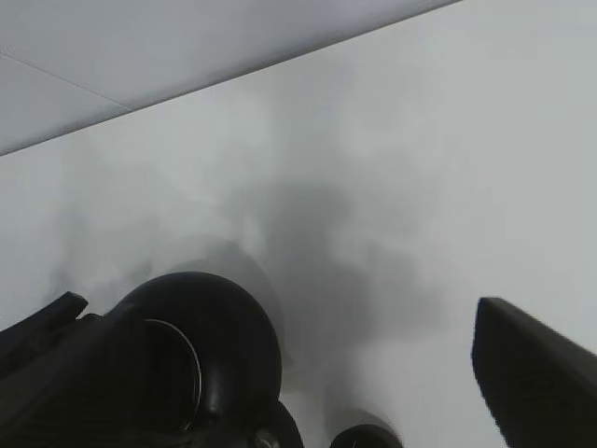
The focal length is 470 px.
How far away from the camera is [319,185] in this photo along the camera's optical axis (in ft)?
1.268

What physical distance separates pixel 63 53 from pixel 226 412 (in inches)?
13.51

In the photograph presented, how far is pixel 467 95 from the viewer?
1.146 feet

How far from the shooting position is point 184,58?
442 millimetres

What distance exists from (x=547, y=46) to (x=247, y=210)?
10.29 inches

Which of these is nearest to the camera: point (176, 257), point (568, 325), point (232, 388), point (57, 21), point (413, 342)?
point (232, 388)

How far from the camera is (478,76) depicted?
35.0 cm

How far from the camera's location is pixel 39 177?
55.0cm

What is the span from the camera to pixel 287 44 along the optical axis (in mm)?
440

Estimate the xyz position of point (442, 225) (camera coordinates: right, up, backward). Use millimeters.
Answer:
(103, -12, -335)

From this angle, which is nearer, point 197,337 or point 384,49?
point 197,337

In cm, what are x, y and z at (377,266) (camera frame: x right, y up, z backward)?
(5.9, -4.4, -34.9)

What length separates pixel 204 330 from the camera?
0.816 ft

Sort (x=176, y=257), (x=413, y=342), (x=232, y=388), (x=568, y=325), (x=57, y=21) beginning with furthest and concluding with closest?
(x=176, y=257) → (x=57, y=21) → (x=413, y=342) → (x=568, y=325) → (x=232, y=388)

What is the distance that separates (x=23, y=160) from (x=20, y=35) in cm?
23.2

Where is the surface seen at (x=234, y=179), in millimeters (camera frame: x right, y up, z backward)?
(-59, 26, -426)

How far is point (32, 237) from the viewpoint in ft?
1.739

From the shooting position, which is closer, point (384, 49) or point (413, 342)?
point (413, 342)

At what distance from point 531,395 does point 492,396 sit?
0.018 metres

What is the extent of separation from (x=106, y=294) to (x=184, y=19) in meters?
0.268

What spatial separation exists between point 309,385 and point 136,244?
0.222 metres

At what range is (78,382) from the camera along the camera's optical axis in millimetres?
87
